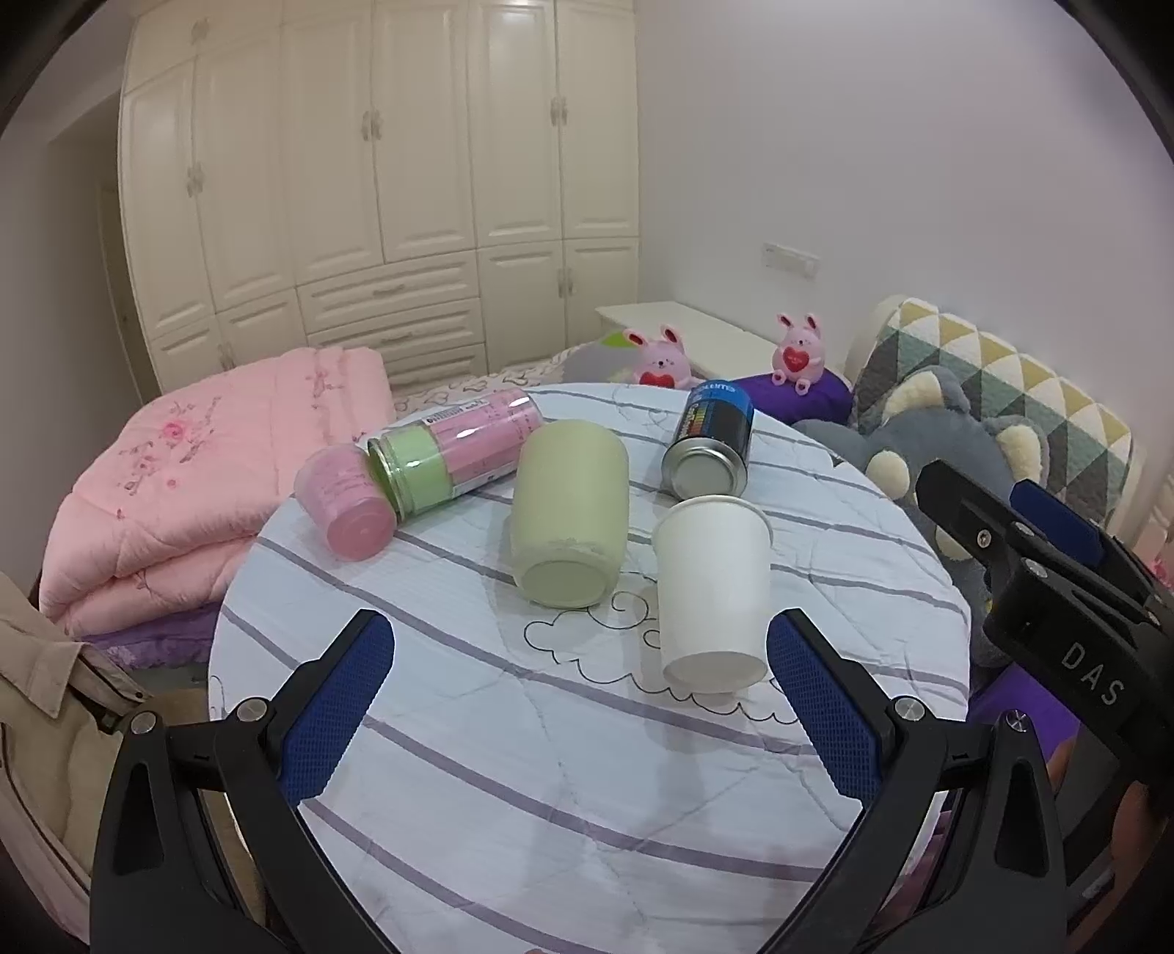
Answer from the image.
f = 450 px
(1) To shift a zoomed-in viewing window from the grey plush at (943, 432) over to the white paper cup at (711, 544), would the window move left or right?
Solution: left
(2) If a line-scan sensor read this frame column by column starting from the left edge, which would it capture first, the grey plush or the pale green cup at (569, 521)?
Solution: the pale green cup
(3) A gripper starting at the camera moves straight at a fixed speed. Which of the grey plush or the pale green cup at (569, 521) takes more time to reach?
Solution: the grey plush
